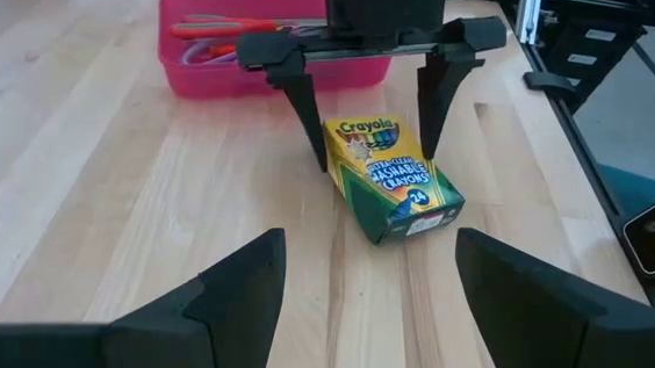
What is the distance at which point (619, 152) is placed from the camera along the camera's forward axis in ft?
5.427

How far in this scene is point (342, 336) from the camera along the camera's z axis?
0.225 metres

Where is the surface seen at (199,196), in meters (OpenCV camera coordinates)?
(-0.093, 0.009, 0.276)

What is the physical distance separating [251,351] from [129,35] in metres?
0.408

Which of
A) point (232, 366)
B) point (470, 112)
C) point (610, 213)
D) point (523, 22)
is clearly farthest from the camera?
point (523, 22)

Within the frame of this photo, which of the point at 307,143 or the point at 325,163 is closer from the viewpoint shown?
the point at 325,163

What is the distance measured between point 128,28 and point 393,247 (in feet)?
1.166

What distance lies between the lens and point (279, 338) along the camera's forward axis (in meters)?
0.220

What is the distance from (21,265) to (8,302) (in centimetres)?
2.3

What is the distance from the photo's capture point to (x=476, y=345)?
0.229m

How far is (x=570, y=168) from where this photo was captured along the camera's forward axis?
1.102 ft

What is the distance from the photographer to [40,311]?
0.216 m

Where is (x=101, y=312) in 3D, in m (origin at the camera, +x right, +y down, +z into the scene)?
(-0.130, 0.074, 0.220)

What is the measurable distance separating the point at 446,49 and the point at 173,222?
0.222 m

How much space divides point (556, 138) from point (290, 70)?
0.278 metres

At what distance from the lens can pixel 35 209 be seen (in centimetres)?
25.6

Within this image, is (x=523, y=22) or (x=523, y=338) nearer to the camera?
(x=523, y=338)

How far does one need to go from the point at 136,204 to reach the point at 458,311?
0.230 meters

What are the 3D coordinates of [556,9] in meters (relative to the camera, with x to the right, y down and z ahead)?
(0.343, -0.261, 0.544)

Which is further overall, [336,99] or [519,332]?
[336,99]

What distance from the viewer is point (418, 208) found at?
25.4 centimetres

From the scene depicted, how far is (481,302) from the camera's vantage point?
0.300ft

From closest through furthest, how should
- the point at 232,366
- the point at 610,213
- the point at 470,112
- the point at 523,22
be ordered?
the point at 232,366, the point at 610,213, the point at 470,112, the point at 523,22
